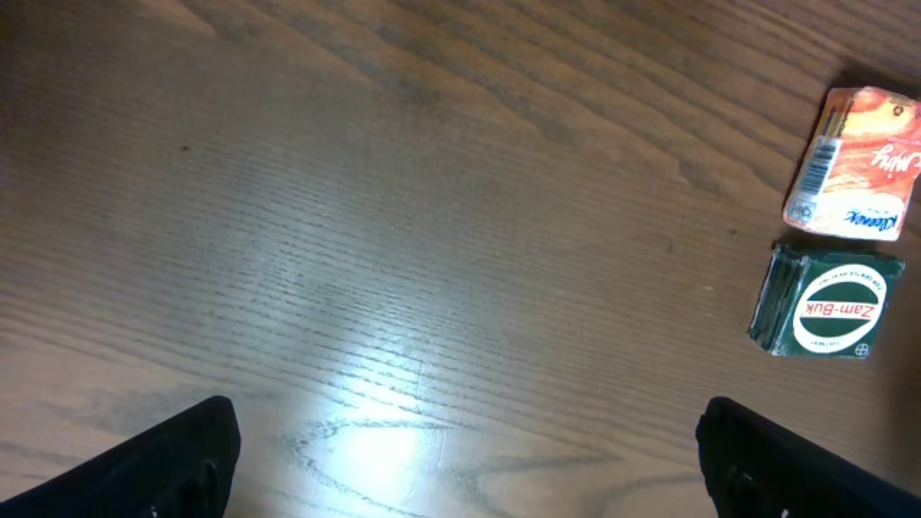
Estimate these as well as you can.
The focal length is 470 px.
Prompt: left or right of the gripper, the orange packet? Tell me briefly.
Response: Right for the orange packet.

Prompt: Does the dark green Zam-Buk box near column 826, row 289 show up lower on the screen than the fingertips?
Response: No.

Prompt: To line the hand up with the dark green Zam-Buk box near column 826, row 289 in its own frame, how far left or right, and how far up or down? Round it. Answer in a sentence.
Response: Go 8 inches right and 2 inches down.

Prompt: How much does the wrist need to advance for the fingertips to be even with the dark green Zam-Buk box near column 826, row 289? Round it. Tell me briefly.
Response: About 6 inches along the axis.

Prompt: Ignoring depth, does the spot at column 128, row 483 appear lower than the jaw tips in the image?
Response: Yes.

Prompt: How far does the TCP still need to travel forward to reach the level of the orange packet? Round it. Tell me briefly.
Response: 6 inches in the pointing direction.

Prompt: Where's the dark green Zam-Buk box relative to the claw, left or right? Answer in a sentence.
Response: I'd say right.

